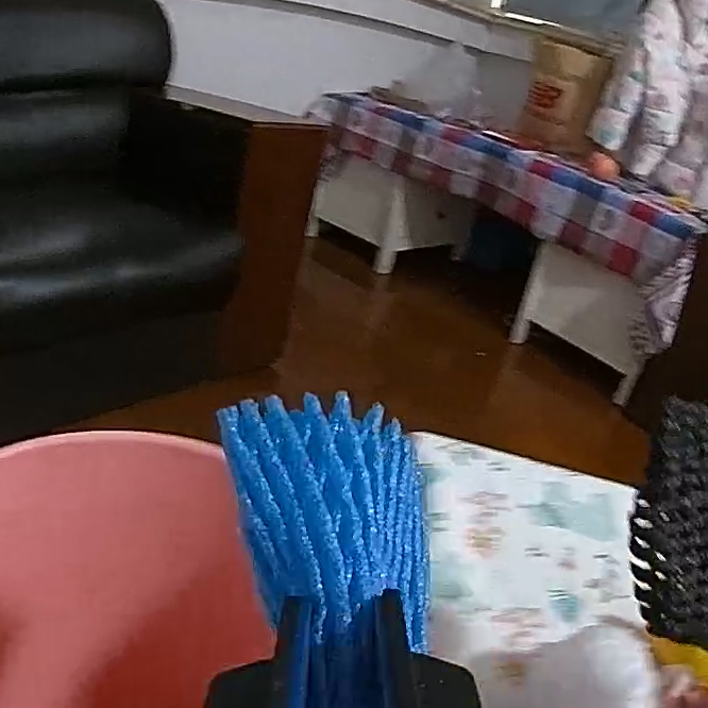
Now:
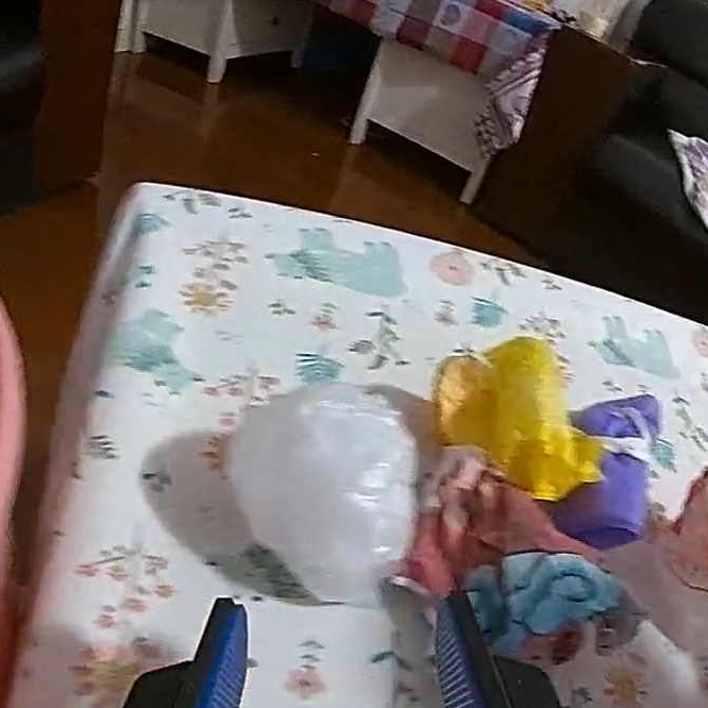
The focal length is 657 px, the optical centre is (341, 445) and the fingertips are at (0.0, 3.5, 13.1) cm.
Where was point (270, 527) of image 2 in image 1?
out of view
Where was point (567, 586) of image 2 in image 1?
out of view
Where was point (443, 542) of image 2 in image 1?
out of view
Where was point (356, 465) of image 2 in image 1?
[626, 683]
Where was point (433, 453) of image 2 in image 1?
[659, 671]
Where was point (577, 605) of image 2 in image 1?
out of view
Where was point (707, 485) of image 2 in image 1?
out of view
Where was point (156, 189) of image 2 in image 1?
[431, 440]
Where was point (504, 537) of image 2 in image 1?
out of view
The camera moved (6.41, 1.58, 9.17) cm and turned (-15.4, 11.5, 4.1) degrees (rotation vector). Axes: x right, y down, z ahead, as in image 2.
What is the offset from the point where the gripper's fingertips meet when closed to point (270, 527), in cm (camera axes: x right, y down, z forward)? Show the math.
Same point in image 1: out of view, so can't triangulate
Depth by eye ≈ 18.1 cm
Right of the camera = (x - centre x) × depth / focal length = (270 - 341) × 18.1 / 657 = -2.0 cm
Down from the camera = (y - centre y) × depth / focal length = (527 - 445) × 18.1 / 657 = 2.3 cm
From the fingertips = (right, down, depth) - fingertips = (-2.0, 2.3, 18.1) - (0.0, 3.5, 13.1) = (-2.0, -1.2, 5.0) cm
Is that point where the fingertips would close? no
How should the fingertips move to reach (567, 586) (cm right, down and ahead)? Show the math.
Same point in image 1: out of view, so can't triangulate
Depth by eye ≈ 17.9 cm
Right of the camera ≈ 6.5 cm
Down from the camera ≈ 4.1 cm
From the fingertips = (right, down, depth) - fingertips = (6.5, 4.1, 17.9) - (0.0, 3.5, 13.1) = (6.5, 0.6, 4.8) cm
Is that point where the fingertips would close? no
